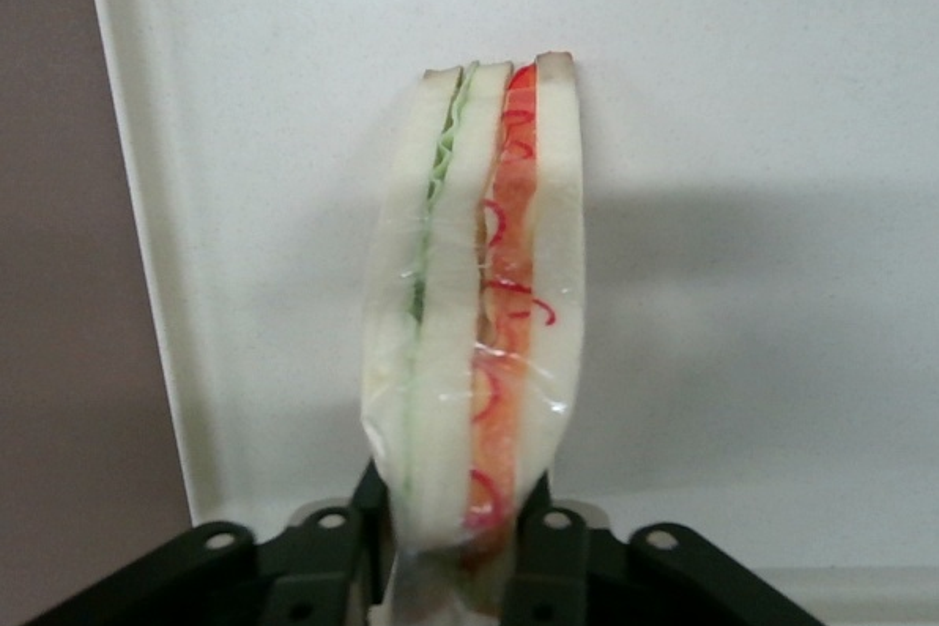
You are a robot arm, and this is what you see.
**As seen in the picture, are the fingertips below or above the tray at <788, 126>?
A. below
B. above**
A

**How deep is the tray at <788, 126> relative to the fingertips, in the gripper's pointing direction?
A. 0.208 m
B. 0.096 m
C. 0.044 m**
C

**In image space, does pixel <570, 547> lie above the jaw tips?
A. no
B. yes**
A

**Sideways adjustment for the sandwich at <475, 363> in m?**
0.005 m to the right

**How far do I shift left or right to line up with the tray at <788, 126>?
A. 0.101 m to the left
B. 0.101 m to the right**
B

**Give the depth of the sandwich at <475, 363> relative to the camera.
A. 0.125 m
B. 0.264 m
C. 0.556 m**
A

